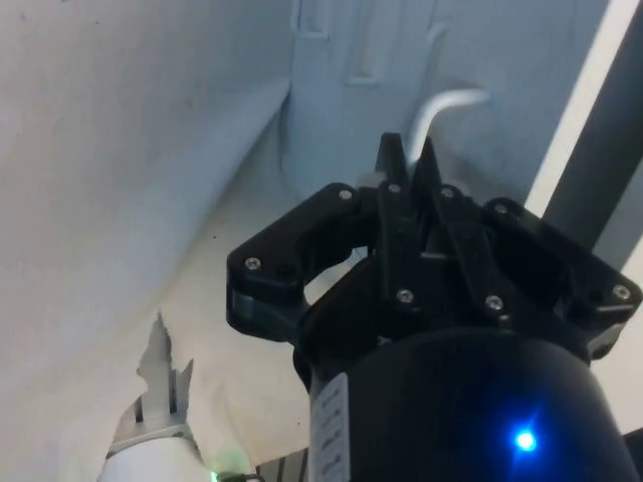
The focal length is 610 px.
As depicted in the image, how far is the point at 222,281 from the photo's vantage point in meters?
0.637

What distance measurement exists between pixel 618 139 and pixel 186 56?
1.110 feet

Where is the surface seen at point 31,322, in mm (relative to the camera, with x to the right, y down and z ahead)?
(-271, 66, 571)

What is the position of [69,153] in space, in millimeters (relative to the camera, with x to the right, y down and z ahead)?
(-199, -78, 483)

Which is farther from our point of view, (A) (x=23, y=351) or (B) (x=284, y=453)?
(B) (x=284, y=453)

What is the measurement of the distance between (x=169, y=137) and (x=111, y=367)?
272mm

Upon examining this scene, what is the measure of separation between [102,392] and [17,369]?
9.4cm

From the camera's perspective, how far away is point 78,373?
0.632 metres

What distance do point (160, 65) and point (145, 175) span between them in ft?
0.316

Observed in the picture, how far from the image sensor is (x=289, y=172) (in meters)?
0.559

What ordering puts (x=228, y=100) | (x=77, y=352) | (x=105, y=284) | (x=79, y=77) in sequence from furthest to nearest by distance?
1. (x=77, y=352)
2. (x=105, y=284)
3. (x=228, y=100)
4. (x=79, y=77)

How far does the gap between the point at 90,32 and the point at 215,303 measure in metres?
0.309

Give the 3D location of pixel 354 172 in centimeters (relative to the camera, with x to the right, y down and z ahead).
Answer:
(2.2, -5.7, 43.7)

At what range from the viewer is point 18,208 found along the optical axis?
49.5 cm

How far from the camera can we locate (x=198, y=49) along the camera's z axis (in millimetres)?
473

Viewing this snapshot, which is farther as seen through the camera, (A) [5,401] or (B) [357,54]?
(A) [5,401]

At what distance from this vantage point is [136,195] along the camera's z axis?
20.80 inches

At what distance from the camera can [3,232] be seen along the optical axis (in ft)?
1.649

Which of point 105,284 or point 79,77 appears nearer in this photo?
point 79,77

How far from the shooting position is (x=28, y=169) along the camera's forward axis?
47.8cm

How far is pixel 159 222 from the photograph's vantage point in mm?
552

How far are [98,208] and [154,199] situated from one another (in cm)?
4.6

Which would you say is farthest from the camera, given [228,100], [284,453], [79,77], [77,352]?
[284,453]
